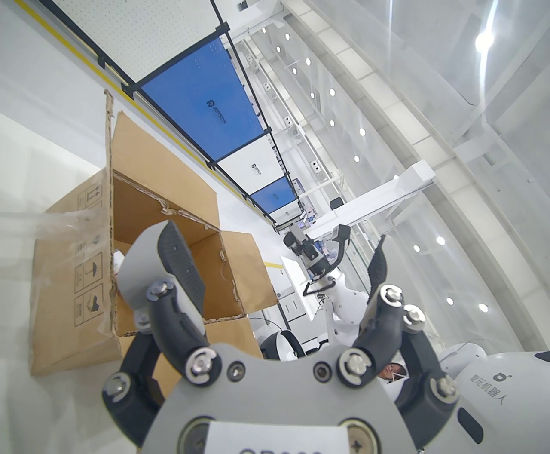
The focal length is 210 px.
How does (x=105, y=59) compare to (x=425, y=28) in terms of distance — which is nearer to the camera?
(x=105, y=59)

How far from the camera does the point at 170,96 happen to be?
2.164 metres

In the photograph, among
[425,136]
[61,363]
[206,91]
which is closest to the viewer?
[61,363]

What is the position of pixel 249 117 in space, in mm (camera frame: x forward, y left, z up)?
(2765, 411, 1494)

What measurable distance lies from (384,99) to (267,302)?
19.152ft

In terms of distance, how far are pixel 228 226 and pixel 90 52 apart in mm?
2242

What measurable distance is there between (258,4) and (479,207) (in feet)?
24.225

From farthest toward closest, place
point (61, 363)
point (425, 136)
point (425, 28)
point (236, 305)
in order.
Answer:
point (425, 136) > point (425, 28) > point (236, 305) > point (61, 363)

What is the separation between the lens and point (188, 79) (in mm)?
2086

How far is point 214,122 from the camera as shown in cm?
264.2

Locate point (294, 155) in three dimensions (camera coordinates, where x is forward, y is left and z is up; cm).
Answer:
(691.5, -52.5, 240.5)

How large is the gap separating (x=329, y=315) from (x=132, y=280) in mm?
470

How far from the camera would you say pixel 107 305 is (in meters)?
0.204

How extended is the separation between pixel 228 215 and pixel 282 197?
7.135ft

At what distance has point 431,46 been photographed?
3.534 m

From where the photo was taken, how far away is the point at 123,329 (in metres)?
0.345

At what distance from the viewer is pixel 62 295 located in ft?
0.758

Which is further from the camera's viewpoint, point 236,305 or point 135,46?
point 135,46

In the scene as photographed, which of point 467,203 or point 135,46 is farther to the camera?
point 467,203

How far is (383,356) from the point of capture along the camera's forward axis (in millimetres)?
63

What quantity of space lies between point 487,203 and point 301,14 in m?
6.790

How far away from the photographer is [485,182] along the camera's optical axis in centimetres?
390.7

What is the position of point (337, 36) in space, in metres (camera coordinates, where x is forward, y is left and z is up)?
(5.147, -1.531, 5.049)
